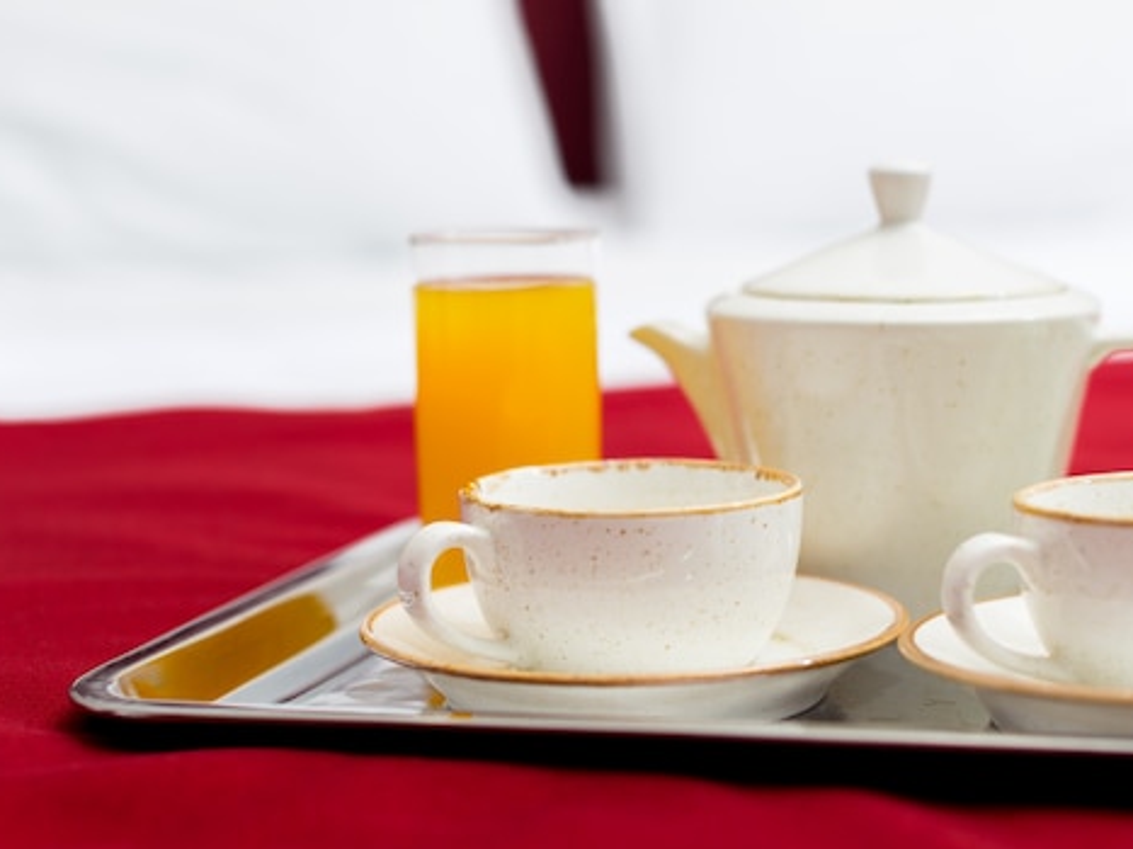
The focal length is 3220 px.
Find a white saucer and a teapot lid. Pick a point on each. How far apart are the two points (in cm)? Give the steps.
White saucer: at (648, 697), depth ≈ 95.5 cm
Teapot lid: at (901, 258), depth ≈ 110.3 cm
Difference across the image ≈ 16.4 cm
Depth difference = 110.3 − 95.5 = 14.8 cm
Straight-line distance = √(difference across the image² + depth difference²) = √(16.4² + 14.8²) = 22.1 cm
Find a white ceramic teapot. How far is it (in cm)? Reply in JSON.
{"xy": [906, 391], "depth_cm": 108.0}
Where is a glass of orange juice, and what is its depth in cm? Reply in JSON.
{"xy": [503, 355], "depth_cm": 125.9}
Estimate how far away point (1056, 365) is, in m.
1.10
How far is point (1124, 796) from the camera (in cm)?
90.2
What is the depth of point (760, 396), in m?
1.11
